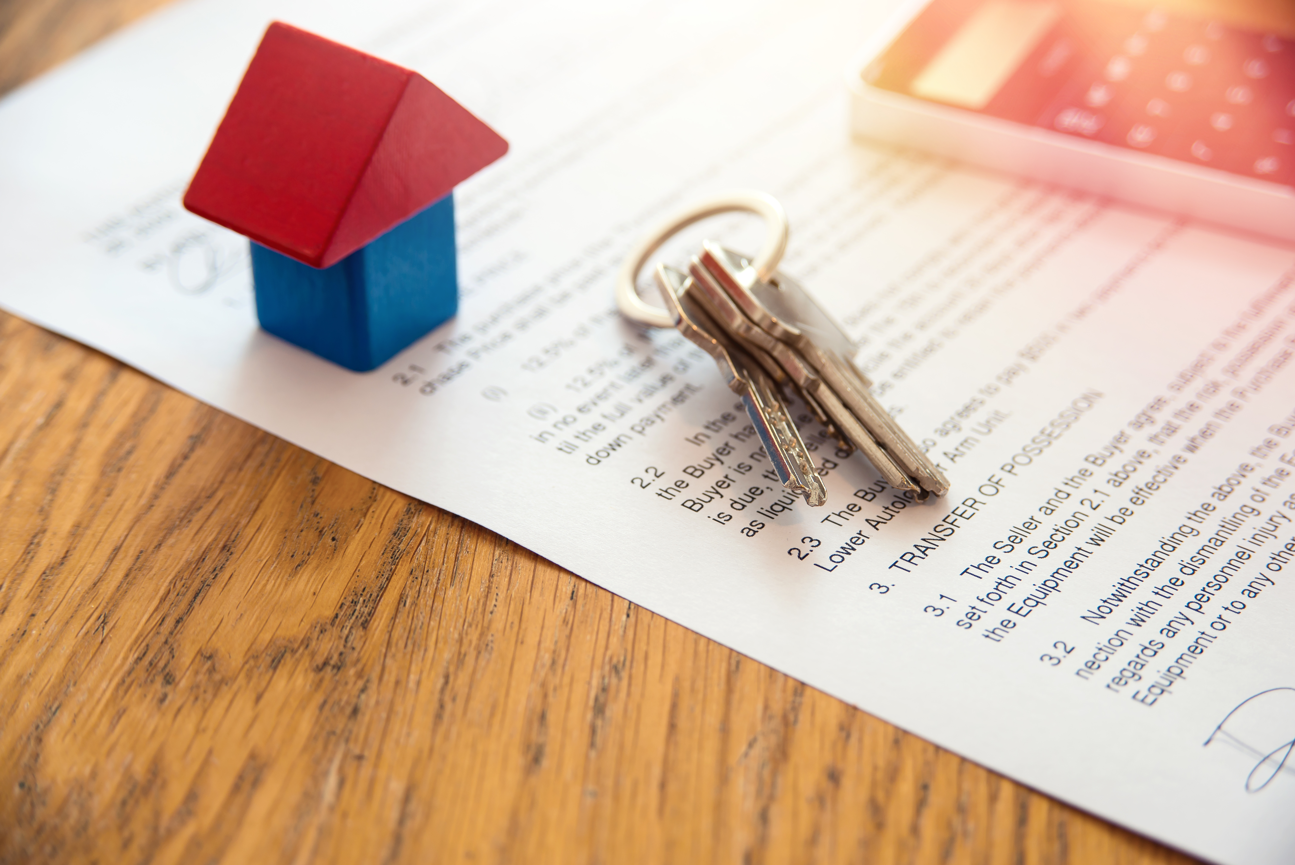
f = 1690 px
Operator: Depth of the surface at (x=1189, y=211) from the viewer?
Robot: About 28.7 centimeters
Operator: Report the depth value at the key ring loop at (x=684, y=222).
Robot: About 26.4 centimeters
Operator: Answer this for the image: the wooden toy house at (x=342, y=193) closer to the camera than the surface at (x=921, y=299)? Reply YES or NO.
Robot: YES
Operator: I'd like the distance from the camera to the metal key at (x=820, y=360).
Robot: About 23.6 centimeters
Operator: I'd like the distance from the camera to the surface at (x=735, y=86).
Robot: About 32.8 centimeters
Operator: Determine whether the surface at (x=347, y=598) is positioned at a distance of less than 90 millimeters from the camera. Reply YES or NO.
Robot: NO
